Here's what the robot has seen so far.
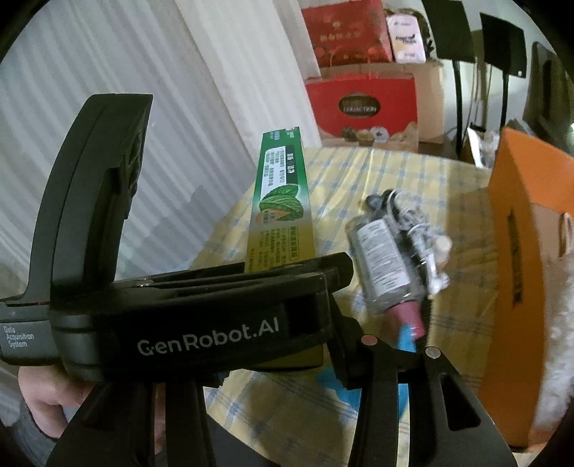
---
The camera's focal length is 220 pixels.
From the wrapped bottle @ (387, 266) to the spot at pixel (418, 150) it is 533 mm.
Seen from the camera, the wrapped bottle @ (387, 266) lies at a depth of 162 mm.
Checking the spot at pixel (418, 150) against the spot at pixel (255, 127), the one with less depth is the spot at pixel (255, 127).
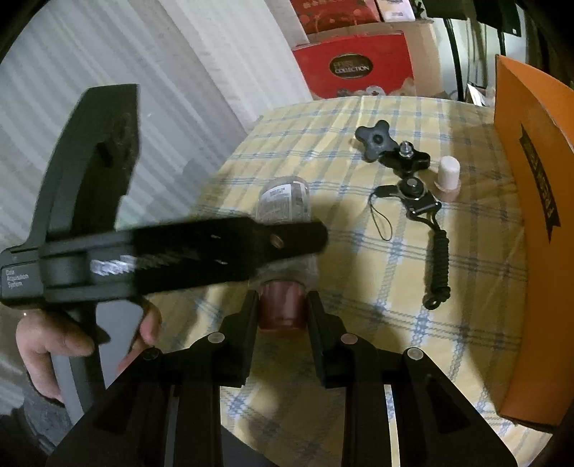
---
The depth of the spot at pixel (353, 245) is 152 mm.
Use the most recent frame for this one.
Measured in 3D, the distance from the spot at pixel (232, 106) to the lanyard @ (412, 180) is 326 mm.
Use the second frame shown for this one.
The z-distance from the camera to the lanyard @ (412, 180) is 146 mm.
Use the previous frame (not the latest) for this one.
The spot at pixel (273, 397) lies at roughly 153 mm from the camera.
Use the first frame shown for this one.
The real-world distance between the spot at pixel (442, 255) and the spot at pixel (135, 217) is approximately 515 mm.
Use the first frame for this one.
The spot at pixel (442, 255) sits 158 mm from the camera.
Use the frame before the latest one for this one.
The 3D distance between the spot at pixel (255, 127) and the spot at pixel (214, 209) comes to 235 mm.
